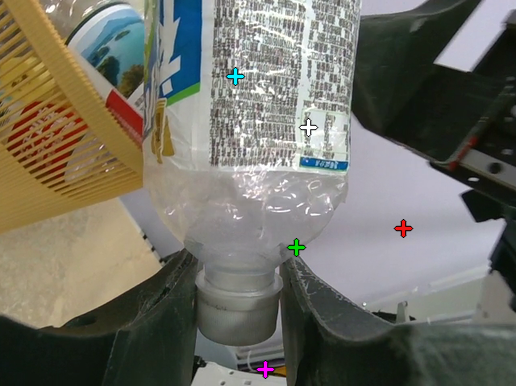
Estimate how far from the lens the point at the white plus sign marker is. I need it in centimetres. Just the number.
9.5
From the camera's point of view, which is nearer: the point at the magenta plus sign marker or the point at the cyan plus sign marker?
point at the cyan plus sign marker
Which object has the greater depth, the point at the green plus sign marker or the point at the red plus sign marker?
point at the red plus sign marker
